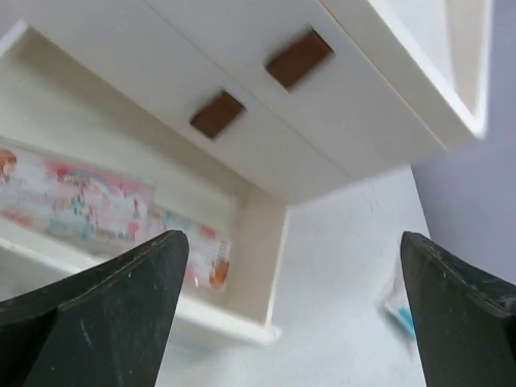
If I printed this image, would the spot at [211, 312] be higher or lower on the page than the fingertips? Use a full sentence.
The spot at [211, 312] is lower in the image.
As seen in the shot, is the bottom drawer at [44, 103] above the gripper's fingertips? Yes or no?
Yes.
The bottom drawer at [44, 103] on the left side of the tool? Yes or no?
Yes
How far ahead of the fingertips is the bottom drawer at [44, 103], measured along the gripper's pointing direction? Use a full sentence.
Measured along the approach axis, the fingertips are short of the bottom drawer at [44, 103] by 165 mm.
